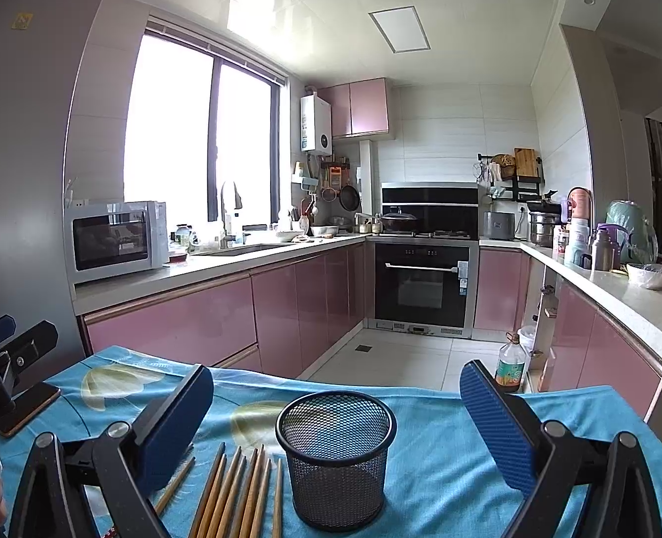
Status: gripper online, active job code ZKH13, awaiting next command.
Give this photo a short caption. Robot grippers in a pink kitchen
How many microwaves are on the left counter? One
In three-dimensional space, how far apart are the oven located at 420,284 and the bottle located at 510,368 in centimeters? around 106 cm
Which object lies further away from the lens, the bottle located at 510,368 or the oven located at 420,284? the oven
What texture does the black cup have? Wire mesh
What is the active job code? ZKH13
